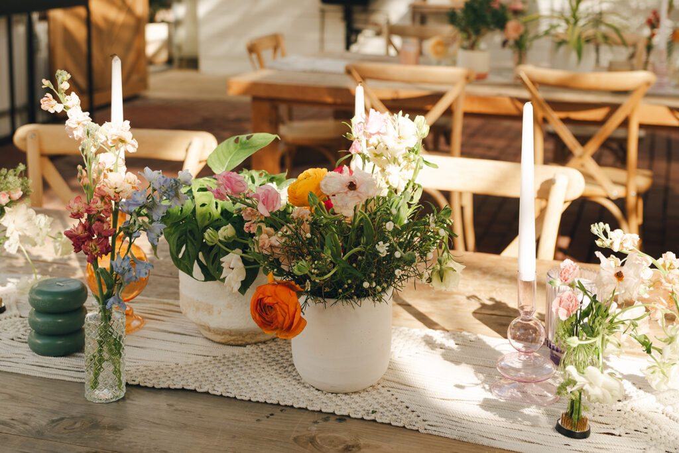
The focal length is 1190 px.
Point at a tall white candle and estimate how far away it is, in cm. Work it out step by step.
Location: (527, 200)
Edge pixels: (526, 280), (528, 103)
Apparent span = √((528 - 526)² + (280 - 103)²) = 177 px
True span ≈ 22.5 cm
Depth = focal length · true span / apparent span = 1190 · 22.5 / 177 = 151.3 cm
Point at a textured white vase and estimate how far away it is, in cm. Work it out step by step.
Location: (343, 344)
Edge pixels: (298, 371), (390, 316)
Apparent span = √((390 - 298)² + (371 - 316)²) = 107 px
True span ≈ 14.2 cm
Depth = focal length · true span / apparent span = 1190 · 14.2 / 107 = 157.9 cm
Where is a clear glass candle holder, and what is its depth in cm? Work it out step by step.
Location: (552, 314)
Edge pixels: (549, 357), (580, 267)
Apparent span = √((580 - 549)² + (357 - 267)²) = 95 px
True span ≈ 13.4 cm
Depth = focal length · true span / apparent span = 1190 · 13.4 / 95 = 167.9 cm
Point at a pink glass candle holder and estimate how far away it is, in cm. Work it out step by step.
Location: (526, 357)
Edge pixels: (525, 280), (526, 402)
Apparent span = √((526 - 525)² + (402 - 280)²) = 122 px
True span ≈ 16.1 cm
Depth = focal length · true span / apparent span = 1190 · 16.1 / 122 = 157.0 cm
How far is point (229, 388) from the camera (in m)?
1.594
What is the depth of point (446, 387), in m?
1.621
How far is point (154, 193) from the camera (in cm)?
145.7
